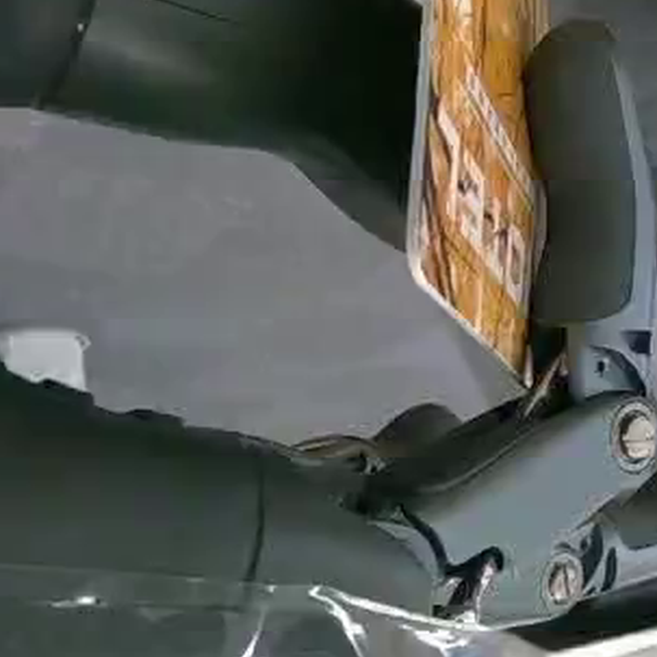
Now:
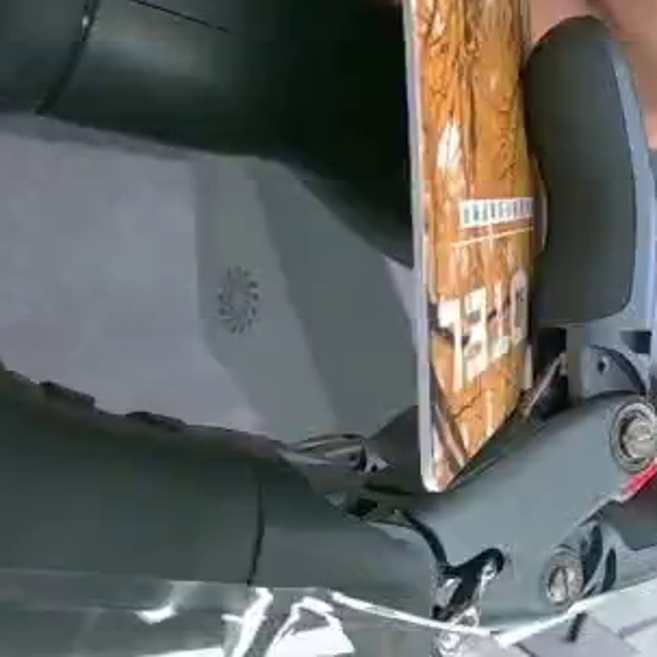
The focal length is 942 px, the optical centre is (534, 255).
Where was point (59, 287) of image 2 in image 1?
[266, 205]
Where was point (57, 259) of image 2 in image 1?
[270, 178]
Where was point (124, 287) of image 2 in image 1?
[323, 214]
